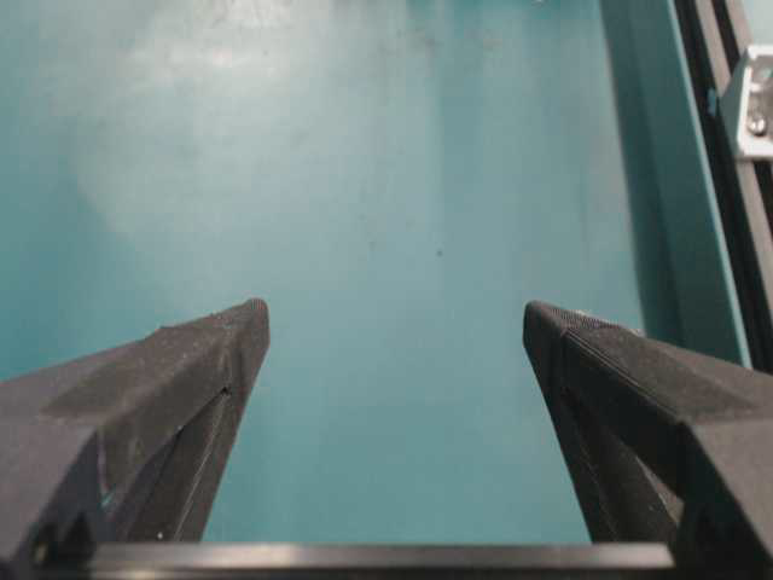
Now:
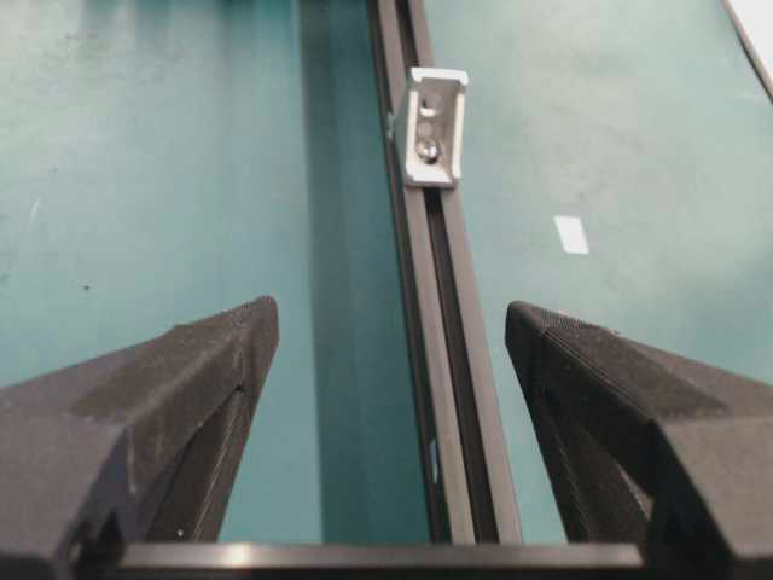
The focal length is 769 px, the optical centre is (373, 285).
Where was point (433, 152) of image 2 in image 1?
[760, 126]
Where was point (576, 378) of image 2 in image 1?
on the gripper
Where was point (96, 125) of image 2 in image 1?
[429, 110]
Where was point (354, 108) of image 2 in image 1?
[660, 85]
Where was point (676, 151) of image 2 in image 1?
out of view
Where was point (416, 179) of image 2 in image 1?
[746, 153]
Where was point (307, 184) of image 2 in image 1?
[622, 159]
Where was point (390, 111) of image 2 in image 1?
[712, 87]
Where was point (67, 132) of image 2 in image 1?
[405, 117]
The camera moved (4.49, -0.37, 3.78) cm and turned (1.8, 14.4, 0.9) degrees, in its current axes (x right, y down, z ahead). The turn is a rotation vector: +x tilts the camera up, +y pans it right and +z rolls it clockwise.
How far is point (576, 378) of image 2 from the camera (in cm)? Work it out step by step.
In image 1: it moves with the camera, so can't triangulate
Depth by eye ~ 11.8 cm
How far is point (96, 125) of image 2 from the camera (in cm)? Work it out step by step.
In image 1: (429, 110)
Lens distortion: small
With the camera's turn undone = (429, 110) rotated by (-1.8, -14.4, -0.9) degrees = (232, 134)
Shift in x = 232 - 96 = 136 px
Pixels from centre = 232 - 373 = -141 px
Depth = (focal length * move right - pixels from centre * move ahead) / shift = (769 * 4.49 - (-141) * 3.78) / 136 = (3452.81 - (-532.98)) / 136 = 3985.79 / 136 = 29.3 cm
